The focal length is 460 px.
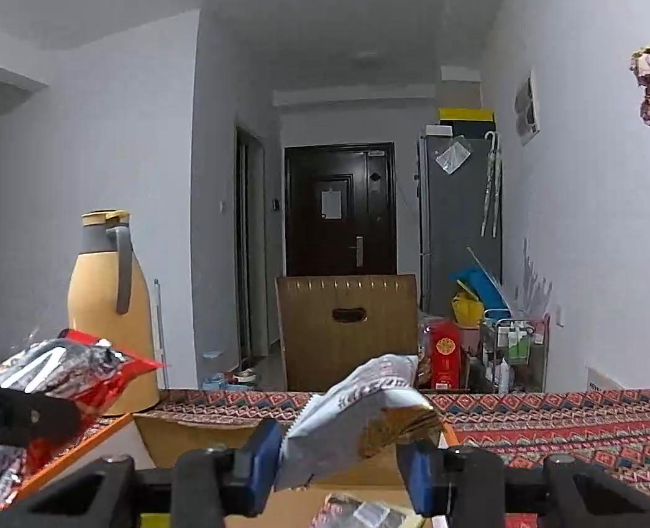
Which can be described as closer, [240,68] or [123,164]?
[123,164]

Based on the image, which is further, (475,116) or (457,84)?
(457,84)

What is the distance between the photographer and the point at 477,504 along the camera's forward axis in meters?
0.067

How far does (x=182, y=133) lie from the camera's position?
2.836 meters

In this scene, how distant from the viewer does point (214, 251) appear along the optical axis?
324.7cm

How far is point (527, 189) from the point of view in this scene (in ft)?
7.502

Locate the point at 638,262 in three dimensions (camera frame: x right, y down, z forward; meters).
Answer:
(0.879, -0.030, 1.090)

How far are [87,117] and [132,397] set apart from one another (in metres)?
3.002

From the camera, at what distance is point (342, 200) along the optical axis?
4945 mm

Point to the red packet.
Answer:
(58,368)

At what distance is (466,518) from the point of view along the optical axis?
2.49 inches

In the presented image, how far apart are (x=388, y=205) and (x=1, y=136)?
384.9cm

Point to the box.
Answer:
(189, 440)

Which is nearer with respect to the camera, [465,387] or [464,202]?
[465,387]

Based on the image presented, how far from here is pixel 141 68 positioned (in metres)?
2.868

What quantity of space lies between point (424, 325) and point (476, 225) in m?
1.227

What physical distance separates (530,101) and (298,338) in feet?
5.652

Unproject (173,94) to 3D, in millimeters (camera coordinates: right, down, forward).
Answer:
(-1005, -1154, 2839)

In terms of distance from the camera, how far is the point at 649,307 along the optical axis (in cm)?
101.7
